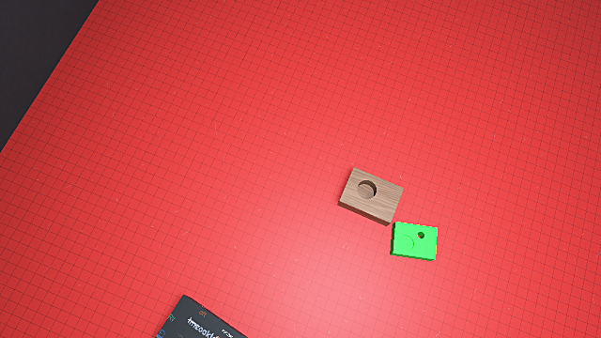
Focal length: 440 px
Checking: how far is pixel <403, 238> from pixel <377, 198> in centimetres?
6.8
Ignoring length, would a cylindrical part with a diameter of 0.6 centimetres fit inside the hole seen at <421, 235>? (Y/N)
Y
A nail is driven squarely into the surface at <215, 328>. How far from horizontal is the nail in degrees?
67
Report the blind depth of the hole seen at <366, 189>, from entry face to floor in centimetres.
2.1
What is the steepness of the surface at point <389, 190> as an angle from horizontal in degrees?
0
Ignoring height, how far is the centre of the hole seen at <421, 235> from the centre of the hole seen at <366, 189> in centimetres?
10.0
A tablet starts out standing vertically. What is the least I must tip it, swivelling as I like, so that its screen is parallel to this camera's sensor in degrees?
72
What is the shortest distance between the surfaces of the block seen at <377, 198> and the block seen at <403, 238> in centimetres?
0.6
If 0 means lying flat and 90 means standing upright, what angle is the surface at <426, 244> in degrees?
0
